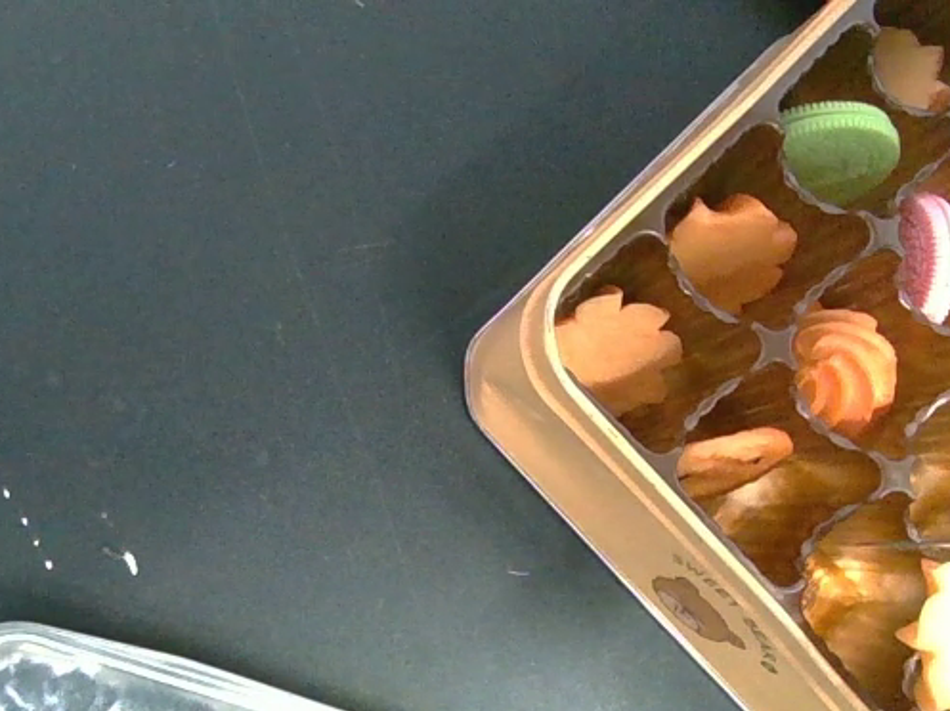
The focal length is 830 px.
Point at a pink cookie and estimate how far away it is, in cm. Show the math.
Pixel: (931, 230)
Edges: (931, 193), (931, 320)
Apparent size = 320 - 193 = 127 px
Actual size ≈ 3.4 cm
Depth = focal length * actual size / apparent size = 830 * 3.4 / 127 = 22.2 cm
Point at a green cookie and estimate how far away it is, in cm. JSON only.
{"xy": [842, 142], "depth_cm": 21.5}
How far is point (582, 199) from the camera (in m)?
0.248
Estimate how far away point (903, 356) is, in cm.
21.6
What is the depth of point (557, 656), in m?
0.234
